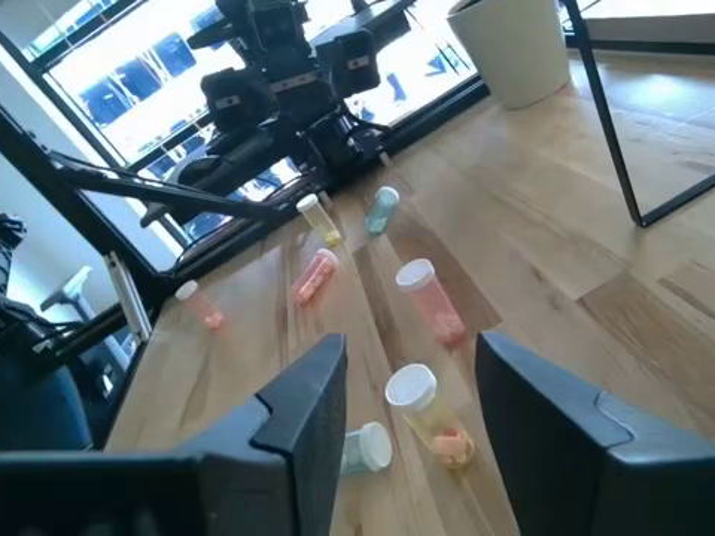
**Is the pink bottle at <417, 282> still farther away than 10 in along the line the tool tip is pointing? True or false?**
False.

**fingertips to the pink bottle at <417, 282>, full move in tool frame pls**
Right by 0.7 in, then down by 2.6 in, then forward by 8.0 in.

